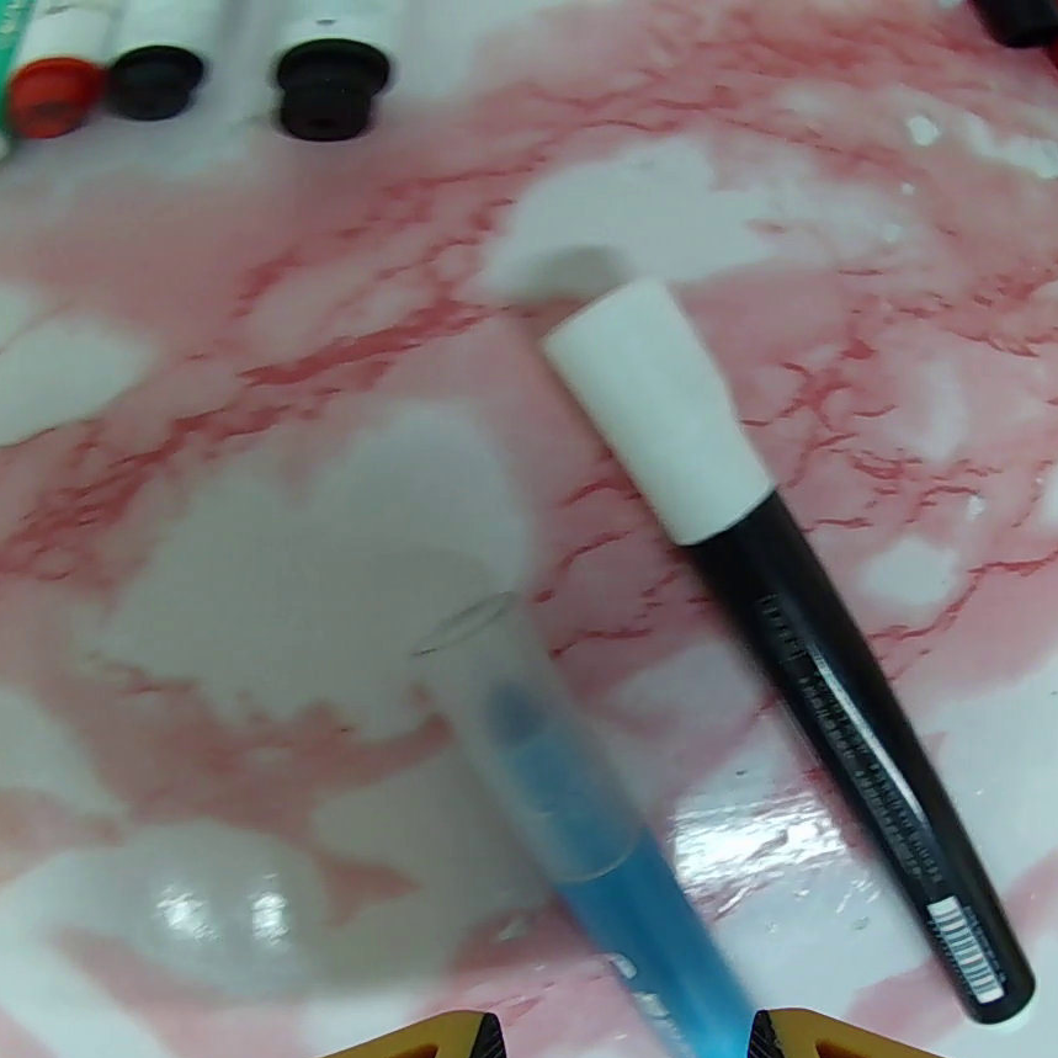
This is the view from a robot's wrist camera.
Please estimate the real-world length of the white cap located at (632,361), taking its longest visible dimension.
3.1 cm
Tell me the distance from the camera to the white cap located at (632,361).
9.4 cm
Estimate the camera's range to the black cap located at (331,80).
7.8 cm
